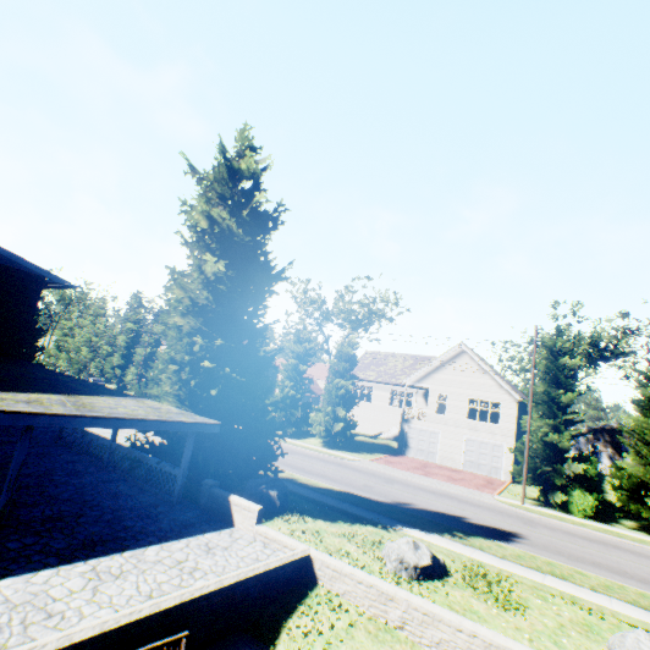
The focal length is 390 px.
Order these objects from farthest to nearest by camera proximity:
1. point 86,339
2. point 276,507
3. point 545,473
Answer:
1. point 86,339
2. point 545,473
3. point 276,507

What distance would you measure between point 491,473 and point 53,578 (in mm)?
32676

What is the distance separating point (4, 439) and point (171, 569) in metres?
14.8

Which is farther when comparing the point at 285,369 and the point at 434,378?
the point at 285,369

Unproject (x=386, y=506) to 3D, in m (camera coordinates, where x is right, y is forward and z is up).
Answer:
(2.89, 18.45, -8.55)

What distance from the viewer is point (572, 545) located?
58.7 feet

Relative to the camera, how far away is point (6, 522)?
10108mm

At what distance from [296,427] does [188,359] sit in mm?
26494

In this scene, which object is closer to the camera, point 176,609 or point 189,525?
point 176,609

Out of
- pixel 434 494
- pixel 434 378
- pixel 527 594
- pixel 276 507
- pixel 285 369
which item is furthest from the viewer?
pixel 285 369

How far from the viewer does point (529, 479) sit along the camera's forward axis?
1044 inches

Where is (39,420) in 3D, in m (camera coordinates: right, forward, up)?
(-7.18, 9.82, -2.42)

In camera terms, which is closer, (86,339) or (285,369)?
(285,369)

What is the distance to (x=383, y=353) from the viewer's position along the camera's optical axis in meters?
52.2

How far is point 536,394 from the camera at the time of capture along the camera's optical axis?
27470mm

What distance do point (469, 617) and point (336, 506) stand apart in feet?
24.9

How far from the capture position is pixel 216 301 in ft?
51.7

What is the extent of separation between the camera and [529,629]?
990 cm

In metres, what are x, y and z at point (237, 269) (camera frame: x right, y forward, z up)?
(-3.64, 16.26, 2.30)

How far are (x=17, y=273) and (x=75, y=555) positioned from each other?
965 centimetres

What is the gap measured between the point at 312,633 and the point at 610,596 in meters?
9.87

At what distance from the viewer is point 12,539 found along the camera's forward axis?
9.28 meters

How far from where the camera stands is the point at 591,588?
41.6 feet
